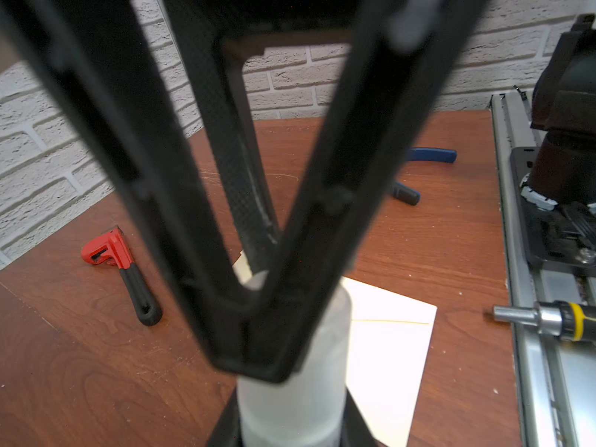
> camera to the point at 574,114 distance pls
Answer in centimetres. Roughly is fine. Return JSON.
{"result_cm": 21}
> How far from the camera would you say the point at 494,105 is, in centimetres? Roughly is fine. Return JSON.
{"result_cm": 48}
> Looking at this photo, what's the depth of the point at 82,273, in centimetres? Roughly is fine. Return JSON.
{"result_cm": 37}
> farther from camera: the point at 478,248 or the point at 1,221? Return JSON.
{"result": "point at 1,221"}
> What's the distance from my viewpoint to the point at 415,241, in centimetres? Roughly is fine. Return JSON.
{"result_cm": 29}
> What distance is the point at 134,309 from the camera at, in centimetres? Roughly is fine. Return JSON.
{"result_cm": 30}
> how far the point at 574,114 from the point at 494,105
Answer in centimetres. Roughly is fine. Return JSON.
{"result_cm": 33}
